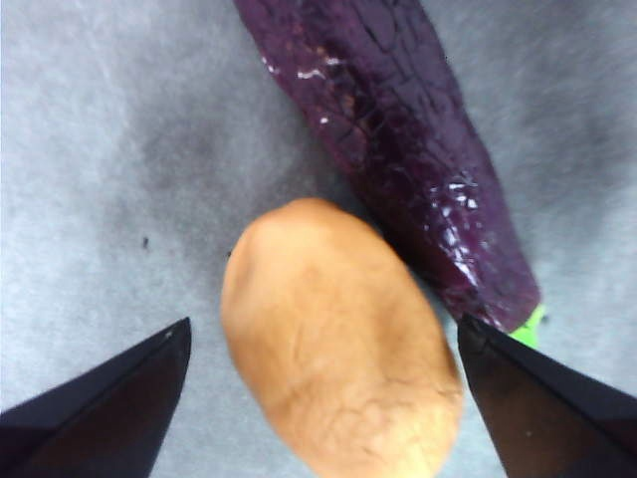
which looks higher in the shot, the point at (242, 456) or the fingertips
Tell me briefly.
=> The fingertips are higher in the shot.
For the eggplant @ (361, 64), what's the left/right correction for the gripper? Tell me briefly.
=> 0.01 m right to line up with the eggplant @ (361, 64).
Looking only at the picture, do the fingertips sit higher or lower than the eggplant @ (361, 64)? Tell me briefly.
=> The fingertips are lower in the picture.
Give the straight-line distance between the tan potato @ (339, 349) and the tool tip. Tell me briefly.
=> Looks like 0.02 m.
